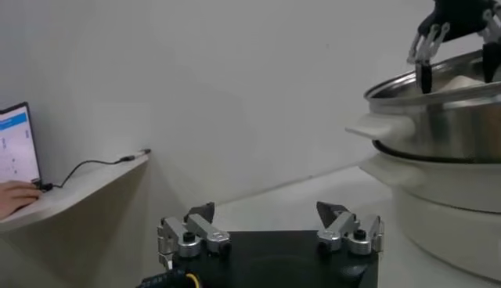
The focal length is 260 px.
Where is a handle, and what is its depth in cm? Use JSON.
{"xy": [378, 126], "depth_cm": 28.6}
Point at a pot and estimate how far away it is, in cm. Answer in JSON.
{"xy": [441, 126], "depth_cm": 24.3}
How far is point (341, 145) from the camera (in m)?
0.691
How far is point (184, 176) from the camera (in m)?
0.738
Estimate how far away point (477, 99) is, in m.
0.215
